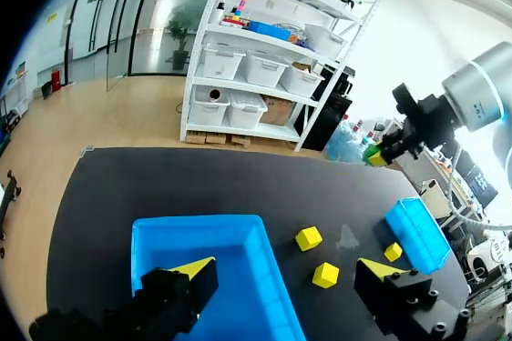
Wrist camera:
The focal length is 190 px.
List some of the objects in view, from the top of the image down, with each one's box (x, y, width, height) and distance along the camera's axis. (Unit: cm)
1. blue box: [248, 21, 43, 20], 95.0 cm
2. white plastic storage bin: [304, 24, 43, 35], 108.9 cm
3. white metal shelf: [206, 24, 133, 44], 121.1 cm
4. white plastic storage bin: [203, 44, 43, 36], 102.2 cm
5. white plastic storage bin: [245, 51, 46, 36], 116.4 cm
6. white plastic storage bin: [281, 65, 43, 32], 130.8 cm
7. white metal shelf: [193, 65, 125, 42], 117.3 cm
8. white plastic storage bin: [189, 86, 41, 39], 127.4 cm
9. white plastic storage bin: [228, 90, 40, 39], 138.2 cm
10. white metal shelf: [187, 115, 113, 28], 173.7 cm
11. cardboard box: [206, 132, 20, 13], 150.4 cm
12. large blue plastic tray: [385, 197, 66, 77], 37.5 cm
13. yellow cube: [295, 226, 28, 25], 31.4 cm
14. yellow cube: [384, 243, 19, 19], 38.0 cm
15. yellow cube: [312, 262, 27, 26], 27.8 cm

